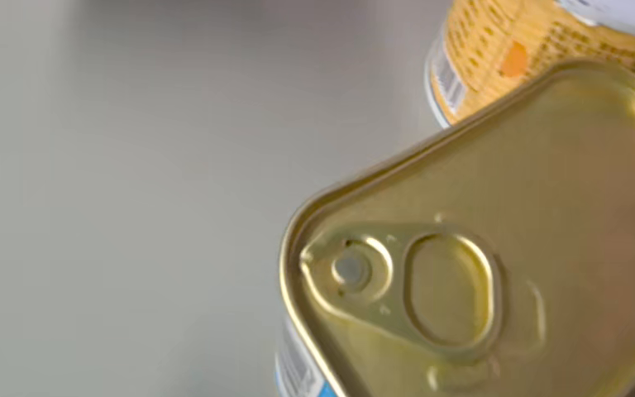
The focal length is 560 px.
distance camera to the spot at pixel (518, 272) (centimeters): 10.1
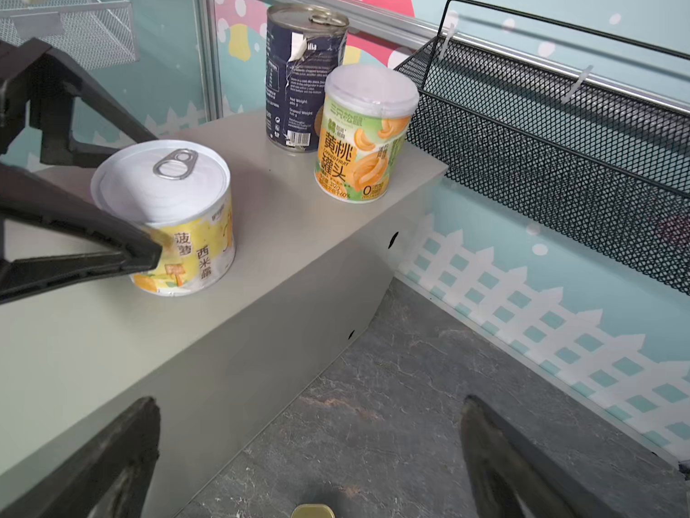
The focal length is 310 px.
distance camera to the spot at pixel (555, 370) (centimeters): 66.8
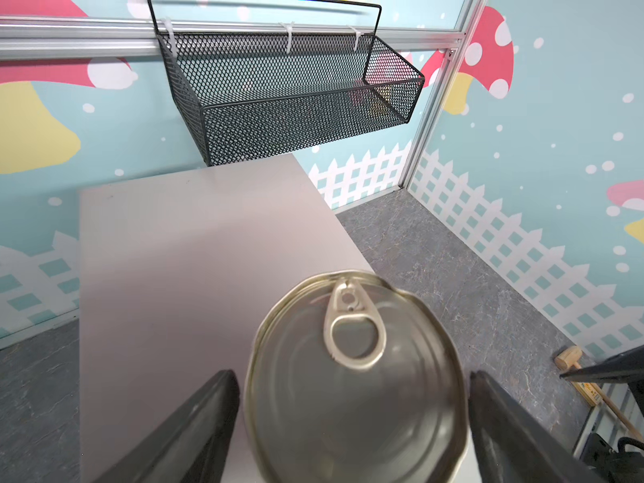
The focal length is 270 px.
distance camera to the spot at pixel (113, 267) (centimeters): 22.6
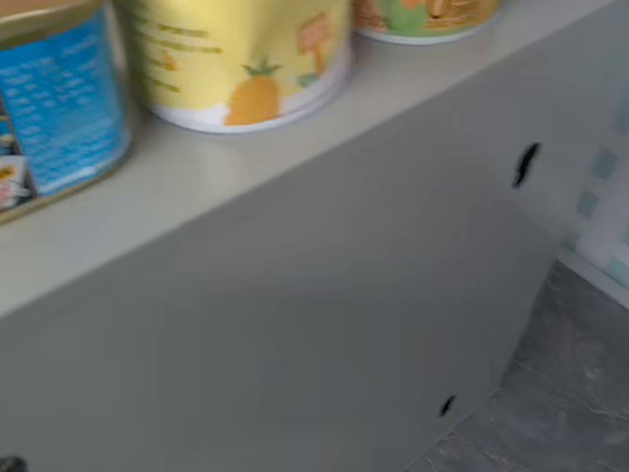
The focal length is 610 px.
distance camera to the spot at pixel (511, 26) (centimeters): 21.0
